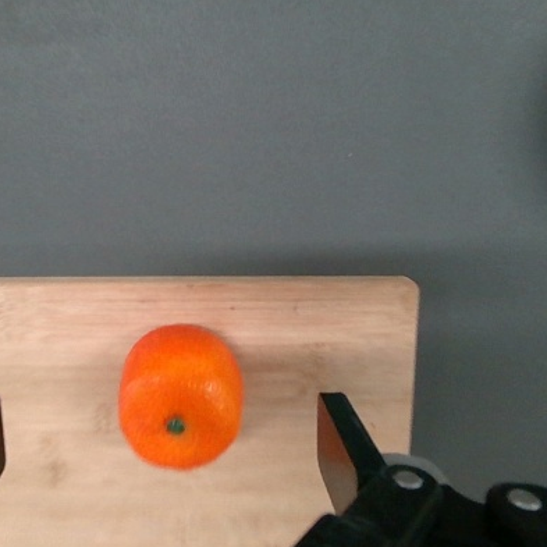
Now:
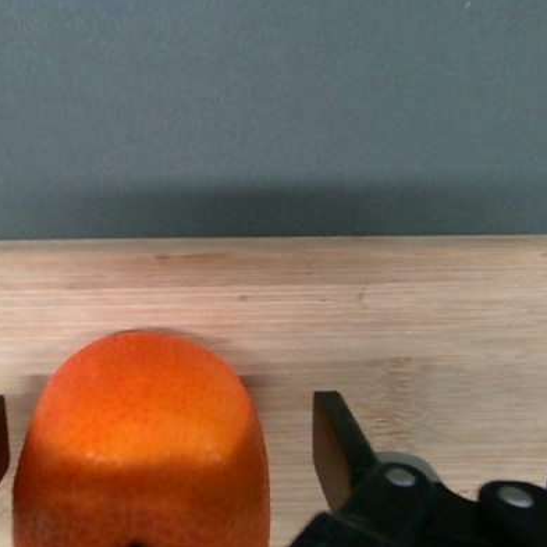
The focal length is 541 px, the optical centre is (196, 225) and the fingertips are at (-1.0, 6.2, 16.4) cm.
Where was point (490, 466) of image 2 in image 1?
[376, 409]
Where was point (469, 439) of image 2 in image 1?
[362, 392]
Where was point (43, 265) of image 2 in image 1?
[128, 289]
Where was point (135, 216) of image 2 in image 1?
[176, 264]
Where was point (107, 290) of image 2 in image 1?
[161, 303]
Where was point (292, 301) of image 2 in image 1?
[258, 310]
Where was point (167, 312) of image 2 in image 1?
[192, 315]
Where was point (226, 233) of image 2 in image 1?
[223, 273]
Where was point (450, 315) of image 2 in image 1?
[345, 319]
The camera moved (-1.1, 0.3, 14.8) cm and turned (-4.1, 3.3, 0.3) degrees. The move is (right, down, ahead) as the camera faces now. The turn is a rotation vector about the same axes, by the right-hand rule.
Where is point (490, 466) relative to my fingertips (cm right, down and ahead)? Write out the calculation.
Same point in image 1: (376, 409)
Lens distortion: small
Without the rotation = (376, 409) rotated by (4.1, -3.3, -0.3) degrees = (339, 363)
Parallax in x = 339 − 490 = -151 px
Pixels from centre = 339 − 196 = 143 px
Depth = (focal length × move right − pixels from centre × move ahead) / parallax = (541 × (-1.1) − 143 × 14.8) / (-151) = (-595.1 − 2116.4) / (-151) = -2711.5 / (-151) = 18.0 cm
Right of the camera = (x − centre x) × depth / focal length = (490 − 196) × 18.0 / 541 = 9.8 cm
Down from the camera = (y − centre y) × depth / focal length = (466 − 225) × 18.0 / 541 = 8.0 cm
From the fingertips = (right, down, depth) − fingertips = (9.8, 8.0, 18.0) − (-1.0, 6.2, 16.4) = (10.8, 1.8, 1.6) cm
Between the fingers? no
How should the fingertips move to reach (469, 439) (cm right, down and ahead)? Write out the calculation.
Same point in image 1: (362, 392)
Lens distortion: small
Without the rotation = (362, 392) rotated by (4.1, -3.3, -0.3) degrees = (326, 347)
Parallax in x = 326 − 469 = -143 px
Pixels from centre = 326 − 196 = 130 px
Depth = (focal length × move right − pixels from centre × move ahead) / parallax = (541 × (-1.1) − 130 × 14.8) / (-143) = (-595.1 − 1924) / (-143) = -2519.1 / (-143) = 17.6 cm
Right of the camera = (x − centre x) × depth / focal length = (469 − 196) × 17.6 / 541 = 8.9 cm
Down from the camera = (y − centre y) × depth / focal length = (439 − 225) × 17.6 / 541 = 7.0 cm
From the fingertips = (right, down, depth) − fingertips = (8.9, 7.0, 17.6) − (-1.0, 6.2, 16.4) = (9.9, 0.8, 1.2) cm
Between the fingers? no
